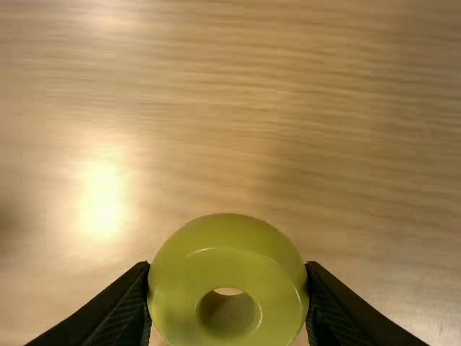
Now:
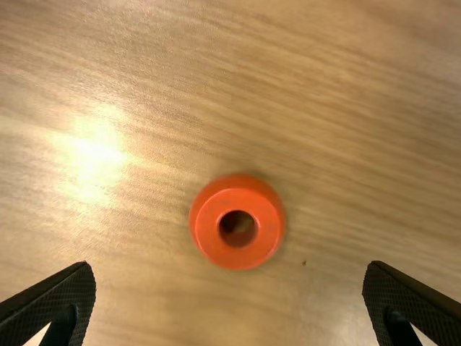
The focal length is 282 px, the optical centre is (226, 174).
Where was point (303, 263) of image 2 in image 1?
out of view
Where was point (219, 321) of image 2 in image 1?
out of view
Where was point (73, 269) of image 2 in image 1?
on the gripper
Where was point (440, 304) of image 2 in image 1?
on the gripper
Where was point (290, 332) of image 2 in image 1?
out of view
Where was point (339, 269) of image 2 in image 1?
out of view
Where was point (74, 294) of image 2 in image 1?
on the gripper
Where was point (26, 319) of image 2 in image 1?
on the gripper
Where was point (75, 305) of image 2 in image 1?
on the gripper
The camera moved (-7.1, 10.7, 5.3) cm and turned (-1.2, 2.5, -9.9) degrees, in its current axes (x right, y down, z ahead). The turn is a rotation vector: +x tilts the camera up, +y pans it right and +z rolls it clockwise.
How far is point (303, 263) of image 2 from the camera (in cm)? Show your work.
Match in image 1: out of view, so can't triangulate
Depth ≈ 14.3 cm
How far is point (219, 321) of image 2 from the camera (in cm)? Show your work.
Match in image 1: out of view, so can't triangulate
Depth ≈ 15.1 cm
